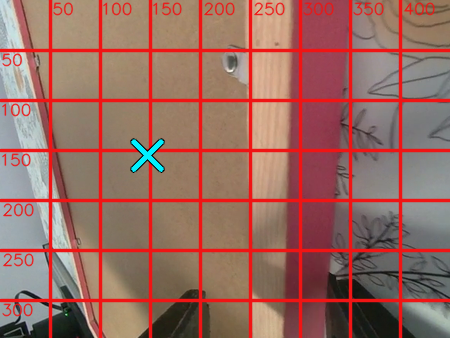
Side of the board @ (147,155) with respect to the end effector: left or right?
Left.
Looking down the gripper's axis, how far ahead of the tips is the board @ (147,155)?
0.078 m.
